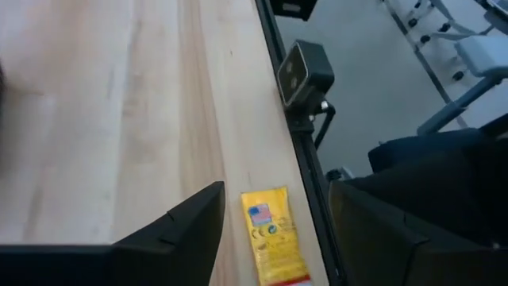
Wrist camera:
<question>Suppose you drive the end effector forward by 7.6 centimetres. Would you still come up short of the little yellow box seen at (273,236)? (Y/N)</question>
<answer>N</answer>
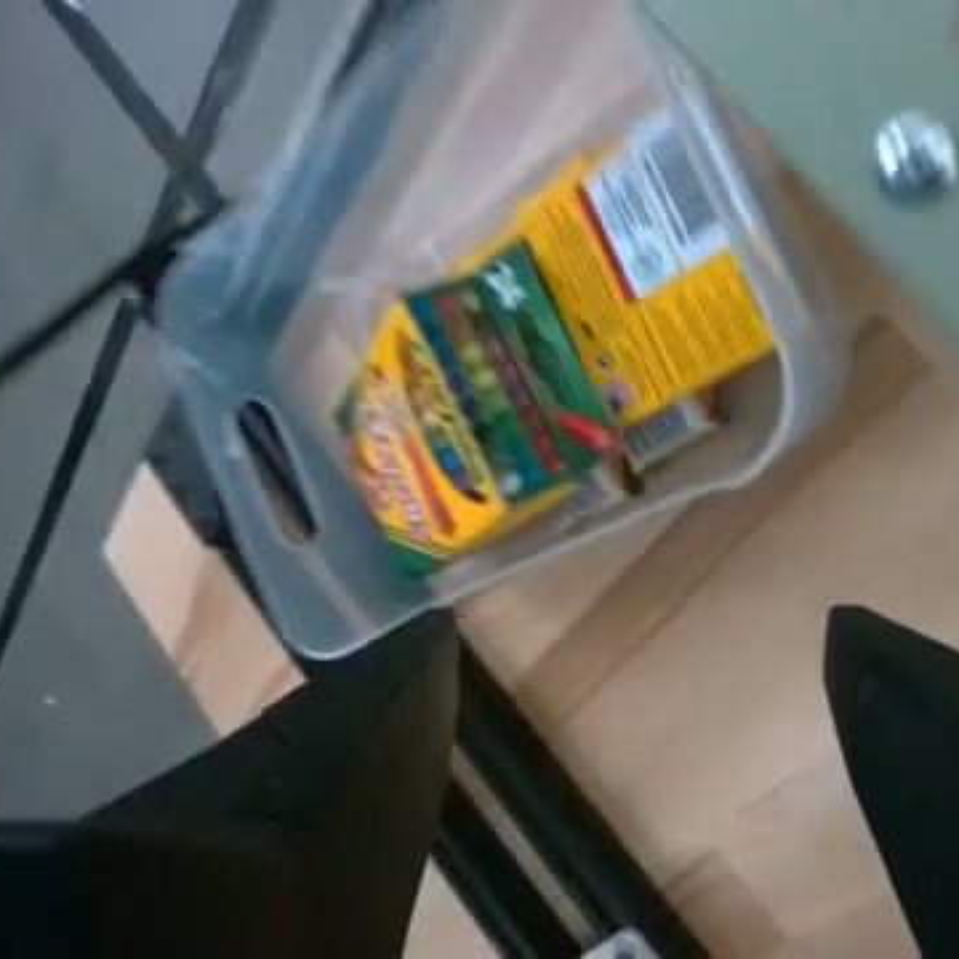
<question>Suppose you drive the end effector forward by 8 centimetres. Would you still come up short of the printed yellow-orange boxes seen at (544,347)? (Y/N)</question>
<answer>Y</answer>
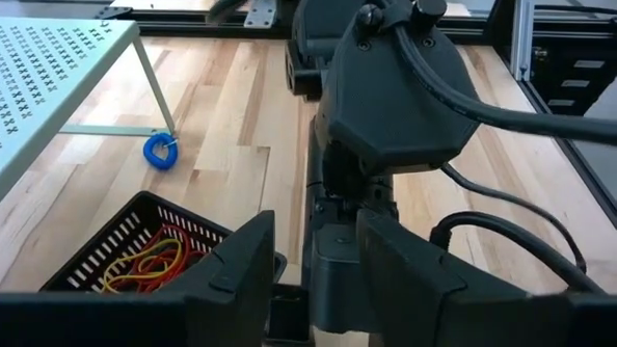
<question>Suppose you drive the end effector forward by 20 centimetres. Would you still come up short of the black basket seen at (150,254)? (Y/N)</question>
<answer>N</answer>
